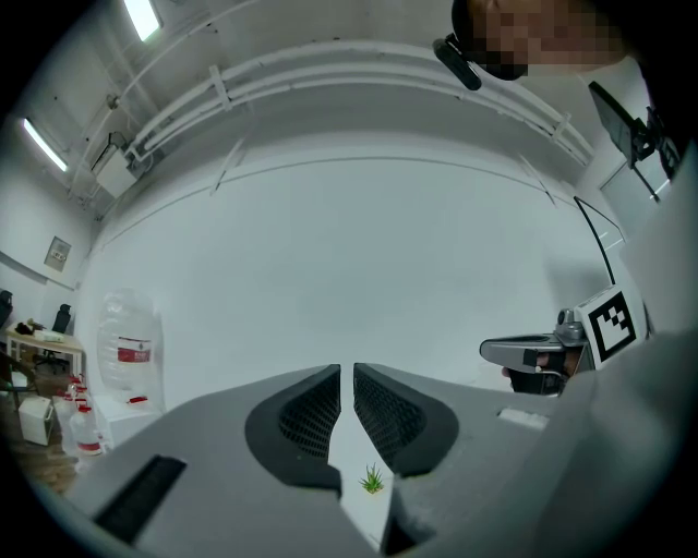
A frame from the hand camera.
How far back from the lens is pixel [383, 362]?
45.3 centimetres

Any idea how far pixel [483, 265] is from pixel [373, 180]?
62.4 centimetres

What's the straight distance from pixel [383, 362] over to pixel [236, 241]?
75.9 centimetres

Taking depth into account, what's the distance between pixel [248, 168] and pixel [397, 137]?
106.5 centimetres

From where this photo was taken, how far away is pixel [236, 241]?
64.8 centimetres

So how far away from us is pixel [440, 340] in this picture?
46.4 centimetres

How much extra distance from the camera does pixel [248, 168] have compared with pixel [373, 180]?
12.2 centimetres

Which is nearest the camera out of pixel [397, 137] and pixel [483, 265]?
pixel [483, 265]

